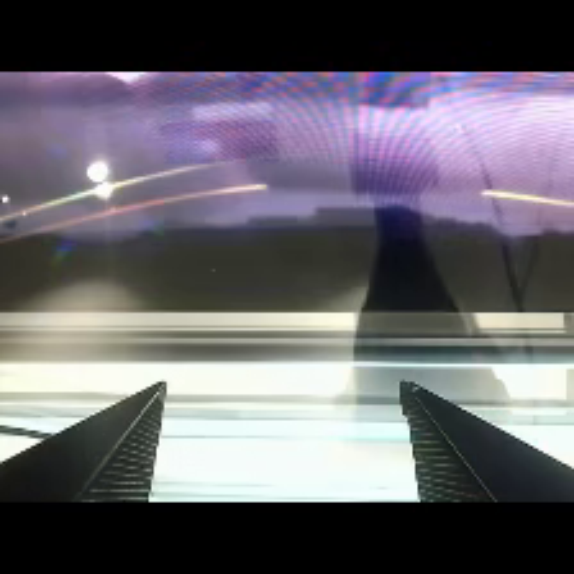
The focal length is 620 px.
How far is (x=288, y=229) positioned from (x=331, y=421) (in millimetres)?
137

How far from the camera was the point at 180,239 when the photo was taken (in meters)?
0.273

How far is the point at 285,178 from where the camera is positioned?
0.243 m

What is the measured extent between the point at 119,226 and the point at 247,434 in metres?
0.160

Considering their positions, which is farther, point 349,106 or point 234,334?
point 234,334

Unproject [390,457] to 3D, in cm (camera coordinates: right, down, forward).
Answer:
(7.4, 9.6, 36.8)

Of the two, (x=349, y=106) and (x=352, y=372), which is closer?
(x=349, y=106)

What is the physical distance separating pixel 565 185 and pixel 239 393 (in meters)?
0.195

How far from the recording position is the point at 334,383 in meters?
0.328

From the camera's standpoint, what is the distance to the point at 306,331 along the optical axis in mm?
304

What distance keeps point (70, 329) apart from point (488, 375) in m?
0.216

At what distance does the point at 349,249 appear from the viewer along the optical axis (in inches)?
10.45

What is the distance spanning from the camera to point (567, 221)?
0.792ft

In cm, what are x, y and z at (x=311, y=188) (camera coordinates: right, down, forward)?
(1.7, -4.3, 24.5)

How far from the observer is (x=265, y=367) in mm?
325

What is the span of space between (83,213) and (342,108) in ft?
0.399

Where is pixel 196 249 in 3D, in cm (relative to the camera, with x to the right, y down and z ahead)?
(-3.2, -2.1, 27.6)

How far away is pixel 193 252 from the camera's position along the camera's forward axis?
0.909 ft

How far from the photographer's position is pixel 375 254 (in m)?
0.266

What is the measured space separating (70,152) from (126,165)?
23 millimetres
